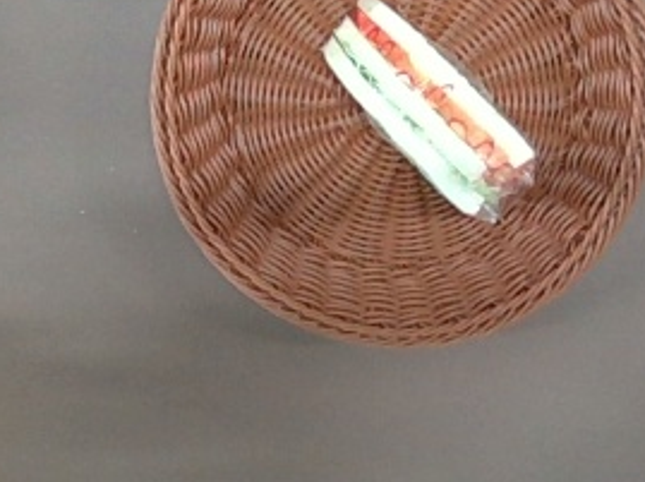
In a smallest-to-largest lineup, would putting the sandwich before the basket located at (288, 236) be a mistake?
no
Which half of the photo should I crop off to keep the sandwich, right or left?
left
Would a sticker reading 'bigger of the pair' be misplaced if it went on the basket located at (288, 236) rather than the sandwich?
no
